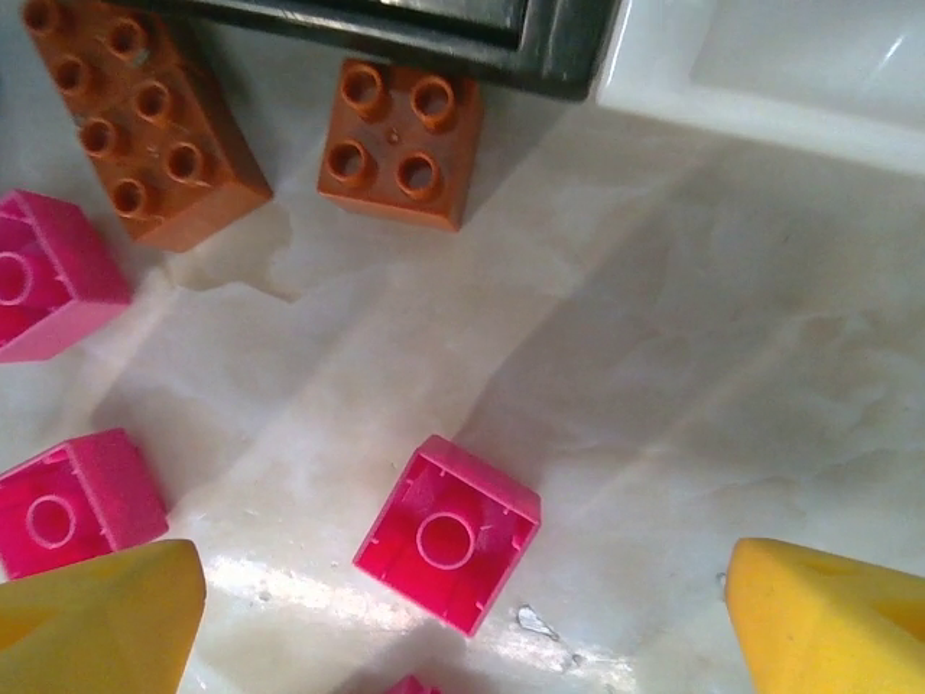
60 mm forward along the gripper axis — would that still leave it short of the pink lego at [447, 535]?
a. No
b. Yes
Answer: a
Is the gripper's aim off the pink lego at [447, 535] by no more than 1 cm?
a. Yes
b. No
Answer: b
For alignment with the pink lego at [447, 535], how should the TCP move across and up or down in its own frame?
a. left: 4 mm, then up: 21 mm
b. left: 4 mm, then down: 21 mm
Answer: b
